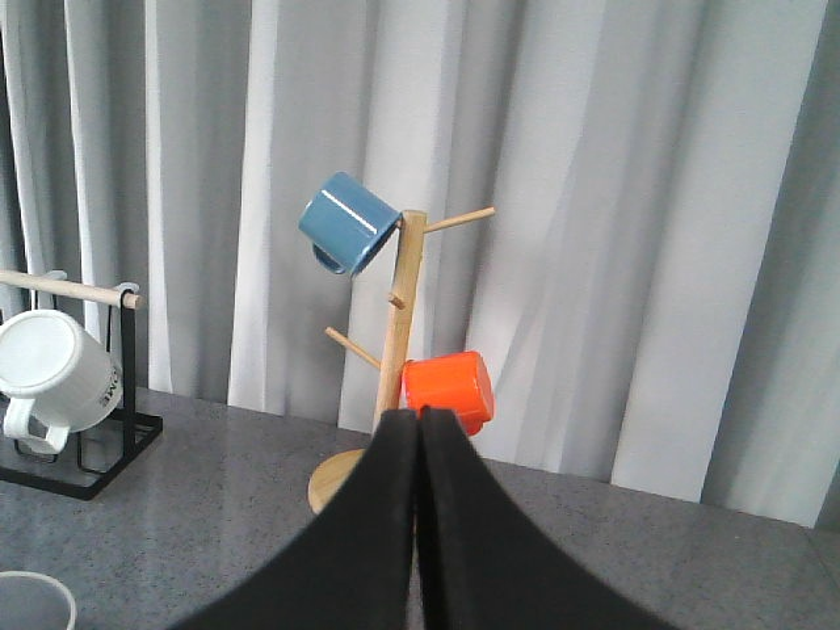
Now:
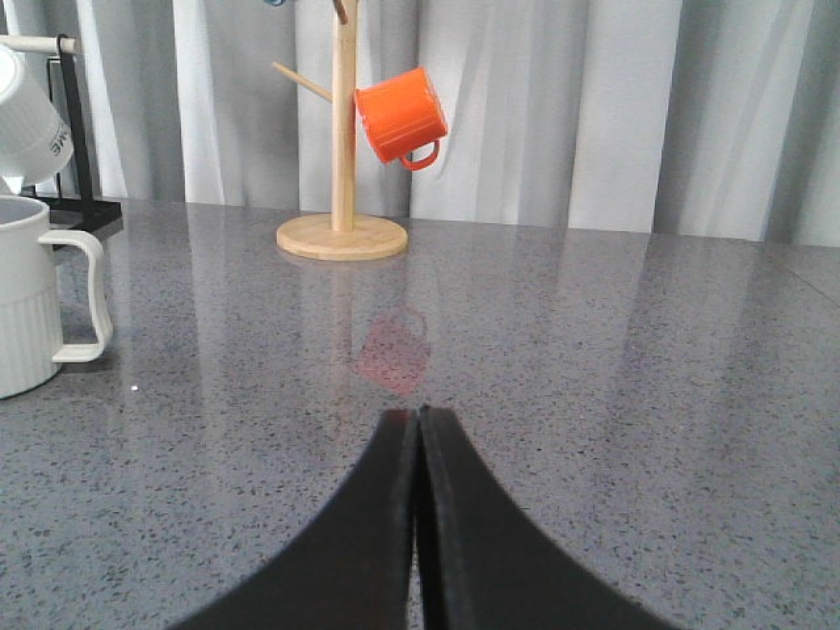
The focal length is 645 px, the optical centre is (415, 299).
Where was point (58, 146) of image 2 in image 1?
[107, 398]
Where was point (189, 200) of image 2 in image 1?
[231, 403]
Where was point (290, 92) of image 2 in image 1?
[342, 310]
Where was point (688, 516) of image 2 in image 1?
out of view
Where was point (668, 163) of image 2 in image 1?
[723, 435]
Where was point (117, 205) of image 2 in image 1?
[159, 421]
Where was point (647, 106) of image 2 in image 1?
[705, 387]
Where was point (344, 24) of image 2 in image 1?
[401, 309]
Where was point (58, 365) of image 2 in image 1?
out of view
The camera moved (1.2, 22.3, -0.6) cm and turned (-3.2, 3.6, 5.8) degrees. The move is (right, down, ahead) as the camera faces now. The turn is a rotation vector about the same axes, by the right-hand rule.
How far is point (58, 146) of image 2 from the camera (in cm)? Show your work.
In image 1: (107, 398)
Lens distortion: small
With the camera's turn undone = (107, 398) rotated by (3.2, -3.6, -5.8) degrees = (69, 397)
Parallax in y = 397 - 146 = 251 px
Pixels from centre = 397 - 299 = 98 px
Depth = (focal length * move down - pixels from centre * move ahead) / parallax = (645 * 22.3 - 98 * (-0.6)) / 251 = (14383.5 - (-58.8)) / 251 = 14442.3 / 251 = 57.5 cm
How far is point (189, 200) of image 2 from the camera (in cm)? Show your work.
In image 1: (231, 403)
Lens distortion: small
With the camera's turn undone = (231, 403) rotated by (3.2, -3.6, -5.8) degrees = (198, 388)
Parallax in y = 388 - 200 = 188 px
Pixels from centre = 388 - 299 = 89 px
Depth = (focal length * move down - pixels from centre * move ahead) / parallax = (645 * 22.3 - 89 * (-0.6)) / 188 = (14383.5 - (-53.4)) / 188 = 14436.9 / 188 = 76.8 cm
